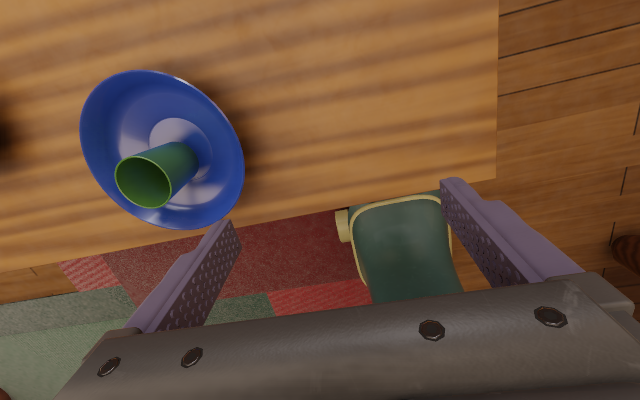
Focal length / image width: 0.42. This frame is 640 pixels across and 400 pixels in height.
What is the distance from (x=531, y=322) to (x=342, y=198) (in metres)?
0.399

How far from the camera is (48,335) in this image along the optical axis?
1765 millimetres

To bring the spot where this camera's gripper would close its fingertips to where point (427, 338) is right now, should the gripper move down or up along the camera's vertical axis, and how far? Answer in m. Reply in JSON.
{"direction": "down", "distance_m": 0.017}

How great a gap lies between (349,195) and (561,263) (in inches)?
14.62

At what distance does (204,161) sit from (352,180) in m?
0.226

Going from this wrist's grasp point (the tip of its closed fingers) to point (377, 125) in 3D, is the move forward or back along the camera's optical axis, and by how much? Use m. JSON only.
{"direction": "forward", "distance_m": 0.245}

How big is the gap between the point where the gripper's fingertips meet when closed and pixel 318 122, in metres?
0.275

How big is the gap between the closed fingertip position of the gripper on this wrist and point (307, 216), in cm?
114.2

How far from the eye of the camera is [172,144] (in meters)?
0.398

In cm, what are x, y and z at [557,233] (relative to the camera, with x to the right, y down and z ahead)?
(107.2, 15.1, 128.2)

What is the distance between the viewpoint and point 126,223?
1.621 ft

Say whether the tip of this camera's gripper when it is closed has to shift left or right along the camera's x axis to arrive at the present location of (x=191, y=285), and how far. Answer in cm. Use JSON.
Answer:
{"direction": "left", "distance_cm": 5.8}

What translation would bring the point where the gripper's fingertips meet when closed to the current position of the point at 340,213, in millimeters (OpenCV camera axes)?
(79, 48, 1043)

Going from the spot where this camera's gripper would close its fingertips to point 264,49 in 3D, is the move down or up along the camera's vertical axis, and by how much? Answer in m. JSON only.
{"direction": "up", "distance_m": 0.202}

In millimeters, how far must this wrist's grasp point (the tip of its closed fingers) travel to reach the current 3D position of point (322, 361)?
101

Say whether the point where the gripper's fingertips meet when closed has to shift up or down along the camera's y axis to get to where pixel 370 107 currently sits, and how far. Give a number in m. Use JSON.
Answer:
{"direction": "up", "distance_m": 0.135}

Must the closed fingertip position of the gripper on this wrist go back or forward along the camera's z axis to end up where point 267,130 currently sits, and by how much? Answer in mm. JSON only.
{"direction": "forward", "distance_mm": 257}

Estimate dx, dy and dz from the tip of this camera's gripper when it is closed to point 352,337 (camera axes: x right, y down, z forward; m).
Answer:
(-0.001, 0.019, -0.096)

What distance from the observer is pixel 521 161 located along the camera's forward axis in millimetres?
1149

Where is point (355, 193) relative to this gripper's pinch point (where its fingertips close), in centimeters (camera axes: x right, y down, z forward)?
(4.9, -1.9, 29.2)
